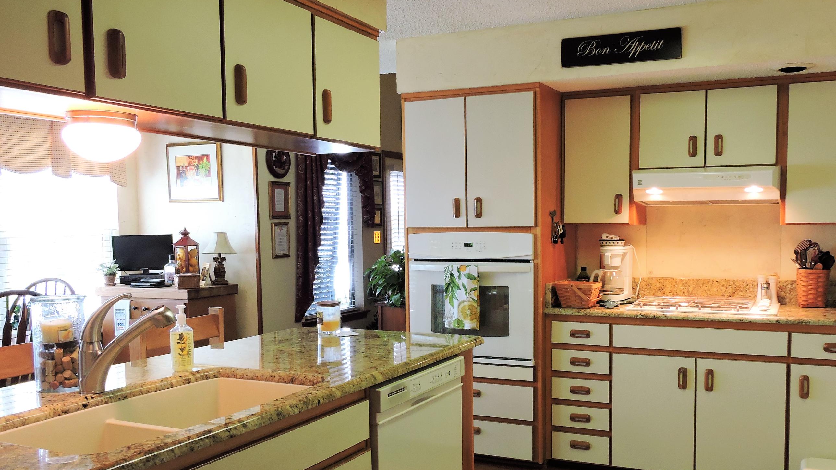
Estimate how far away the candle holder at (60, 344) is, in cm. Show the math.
Edges: (56, 295), (59, 392)
Actual span ≈ 27.3 cm
Span in the image = √((59 − 56)² + (392 − 295)²) = 97 px
Focal length ≈ 670 px
Distance = focal length × actual span / span in the image = 670 × 27.3 / 97 = 188.6 cm
